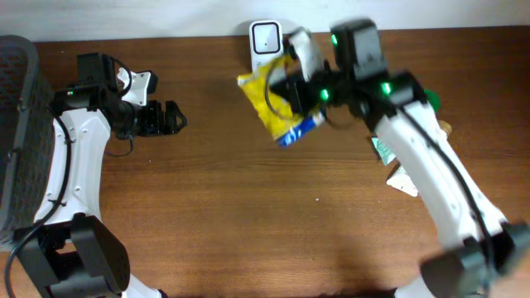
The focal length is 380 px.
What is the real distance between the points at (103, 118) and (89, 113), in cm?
2.4
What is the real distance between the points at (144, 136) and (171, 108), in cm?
7.4
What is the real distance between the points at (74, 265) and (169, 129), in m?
0.324
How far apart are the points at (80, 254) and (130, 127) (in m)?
0.301
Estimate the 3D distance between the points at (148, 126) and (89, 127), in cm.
20.1
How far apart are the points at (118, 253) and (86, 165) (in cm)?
12.1
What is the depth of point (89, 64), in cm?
61.9
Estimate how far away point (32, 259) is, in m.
0.425
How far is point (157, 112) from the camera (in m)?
0.712
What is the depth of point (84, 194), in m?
0.457
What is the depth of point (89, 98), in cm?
54.7
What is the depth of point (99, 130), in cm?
53.7
